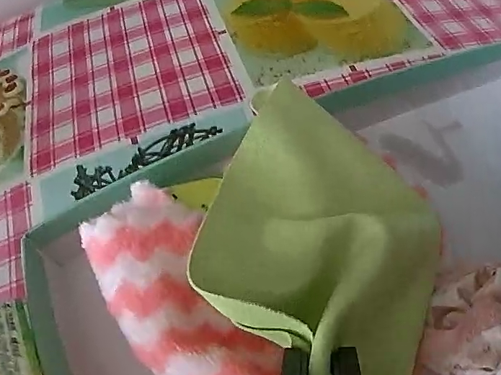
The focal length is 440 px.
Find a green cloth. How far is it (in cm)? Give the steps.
Position in the image: (316, 248)
Edge pixels: (192, 252), (416, 349)
Size in the image = sqrt((416 - 192)**2 + (349 - 252)**2) = 244 px
Physical size ~ 7.5 cm
Depth = focal length * physical size / size in the image = 440 * 7.5 / 244 = 13.5 cm
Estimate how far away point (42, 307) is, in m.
0.15
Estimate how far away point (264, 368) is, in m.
0.13
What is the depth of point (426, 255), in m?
0.14
